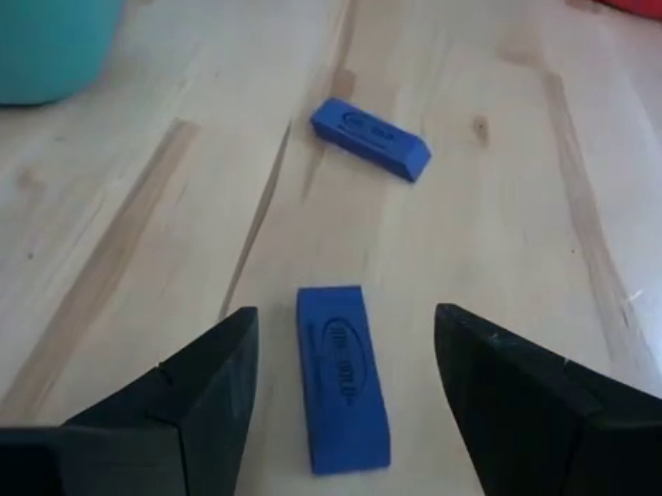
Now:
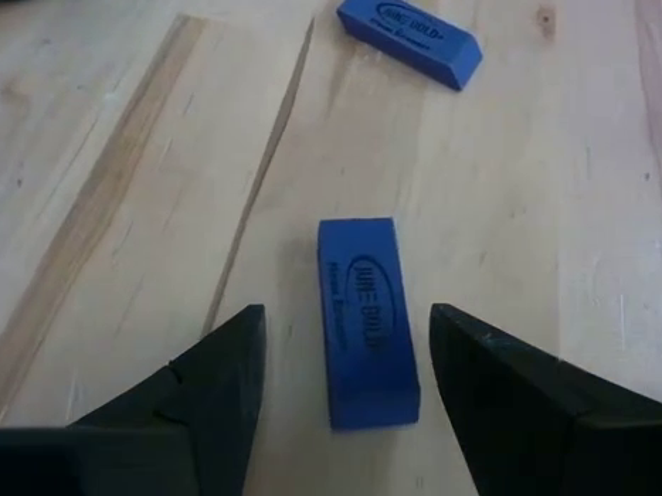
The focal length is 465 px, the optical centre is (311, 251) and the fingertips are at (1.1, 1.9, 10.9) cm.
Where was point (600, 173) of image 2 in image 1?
[533, 249]
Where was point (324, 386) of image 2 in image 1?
[304, 436]
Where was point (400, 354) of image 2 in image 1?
[372, 405]
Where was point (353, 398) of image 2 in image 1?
[332, 443]
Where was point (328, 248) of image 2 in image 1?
[305, 312]
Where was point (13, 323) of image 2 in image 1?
[19, 380]
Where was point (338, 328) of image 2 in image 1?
[316, 381]
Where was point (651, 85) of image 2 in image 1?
[570, 179]
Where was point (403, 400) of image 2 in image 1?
[376, 445]
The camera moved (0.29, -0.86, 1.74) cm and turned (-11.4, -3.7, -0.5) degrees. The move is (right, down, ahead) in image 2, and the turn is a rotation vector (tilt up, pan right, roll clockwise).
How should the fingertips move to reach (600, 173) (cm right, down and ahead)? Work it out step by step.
Match in image 1: (533, 249)
Lens distortion: small
Without the rotation = (533, 249) rotated by (11.4, 3.7, 0.5) degrees = (577, 156)
Shift in x = 577 − 600 = -23 px
Pixels from centre = 577 − 311 = 266 px
Depth = (focal length × move right − pixels from centre × move ahead) ÷ shift = (465 × 0.29 − 266 × 1.74) ÷ (-23) = (134.85 − 462.84) ÷ (-23) = -327.99 ÷ (-23) = 14.3 cm
Right of the camera = (x − centre x) × depth ÷ focal length = (600 − 311) × 14.3 ÷ 465 = 8.9 cm
Down from the camera = (y − centre y) × depth ÷ focal length = (173 − 251) × 14.3 ÷ 465 = -2.4 cm
Offset = (right, down, depth) − fingertips = (8.9, -2.4, 14.3) − (1.1, 1.9, 10.9) = (7.8, -4.3, 3.4) cm
Between the fingers? no
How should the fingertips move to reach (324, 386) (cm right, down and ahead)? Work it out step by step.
Match in image 1: (304, 436)
Lens distortion: small
Without the rotation = (304, 436) rotated by (11.4, 3.7, 0.5) degrees = (333, 336)
Shift in y = 336 − 386 = -50 px
Pixels from centre = 336 − 251 = 85 px
Depth = (focal length × move down − pixels from centre × move ahead) ÷ shift = (465 × (-0.86) − 85 × 1.74) ÷ (-50) = (-399.9 − 147.9) ÷ (-50) = -547.8 ÷ (-50) = 11.0 cm
Right of the camera = (x − centre x) × depth ÷ focal length = (324 − 311) × 11.0 ÷ 465 = 0.3 cm
Down from the camera = (y − centre y) × depth ÷ focal length = (386 − 251) × 11.0 ÷ 465 = 3.2 cm
Offset = (right, down, depth) − fingertips = (0.3, 3.2, 11.0) − (1.1, 1.9, 10.9) = (-0.8, 1.3, 0.1) cm
Between the fingers? maybe
